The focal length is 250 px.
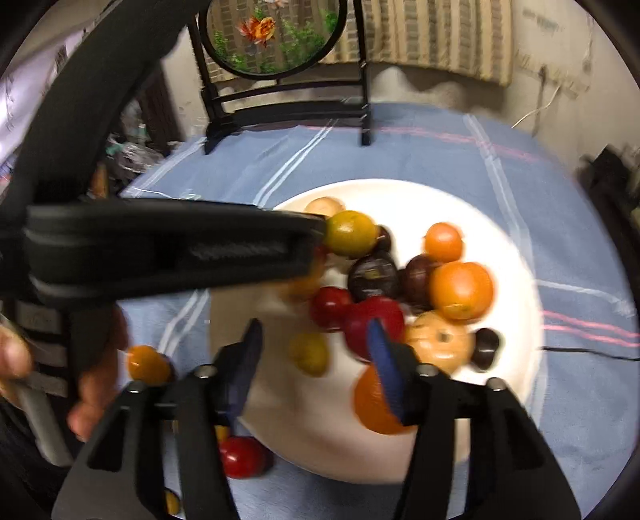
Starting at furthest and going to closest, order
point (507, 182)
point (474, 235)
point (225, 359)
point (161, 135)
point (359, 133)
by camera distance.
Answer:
point (161, 135) > point (359, 133) > point (507, 182) > point (474, 235) > point (225, 359)

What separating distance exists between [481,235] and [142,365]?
30.9cm

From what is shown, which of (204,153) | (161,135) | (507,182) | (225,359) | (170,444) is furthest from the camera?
(161,135)

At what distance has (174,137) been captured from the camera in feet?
4.226

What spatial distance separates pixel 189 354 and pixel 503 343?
25.3 cm

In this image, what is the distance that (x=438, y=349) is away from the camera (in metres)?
0.129

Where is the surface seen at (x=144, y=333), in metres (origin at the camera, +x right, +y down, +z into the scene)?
(-0.171, 0.070, 0.192)

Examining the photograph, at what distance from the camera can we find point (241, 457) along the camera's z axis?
0.352 feet

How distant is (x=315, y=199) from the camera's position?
0.786 ft

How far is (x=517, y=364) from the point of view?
116 mm

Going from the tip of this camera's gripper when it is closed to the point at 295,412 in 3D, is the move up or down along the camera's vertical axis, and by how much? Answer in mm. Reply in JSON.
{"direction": "down", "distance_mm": 60}

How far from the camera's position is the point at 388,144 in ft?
1.206

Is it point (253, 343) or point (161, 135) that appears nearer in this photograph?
point (253, 343)

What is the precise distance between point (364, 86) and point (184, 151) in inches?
16.63

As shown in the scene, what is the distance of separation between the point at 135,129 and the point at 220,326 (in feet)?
5.929

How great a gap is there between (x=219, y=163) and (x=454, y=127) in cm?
46.0

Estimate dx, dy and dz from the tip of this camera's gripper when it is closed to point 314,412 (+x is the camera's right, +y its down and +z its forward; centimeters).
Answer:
(-0.3, 6.1, 0.9)

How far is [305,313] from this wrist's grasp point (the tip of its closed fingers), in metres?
0.061

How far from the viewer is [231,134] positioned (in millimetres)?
507

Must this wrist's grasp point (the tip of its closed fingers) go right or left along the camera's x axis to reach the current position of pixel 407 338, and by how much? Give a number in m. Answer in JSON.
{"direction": "right", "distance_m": 0.055}

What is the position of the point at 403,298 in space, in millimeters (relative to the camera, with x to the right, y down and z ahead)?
(61, 25, 165)

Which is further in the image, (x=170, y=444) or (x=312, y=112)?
(x=312, y=112)

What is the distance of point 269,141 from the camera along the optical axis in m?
0.424

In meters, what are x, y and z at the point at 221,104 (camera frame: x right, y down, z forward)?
(-0.226, -0.372, 0.462)

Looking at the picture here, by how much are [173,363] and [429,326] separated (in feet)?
0.661

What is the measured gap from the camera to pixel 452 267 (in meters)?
0.131

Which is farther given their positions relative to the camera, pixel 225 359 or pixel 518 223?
pixel 518 223
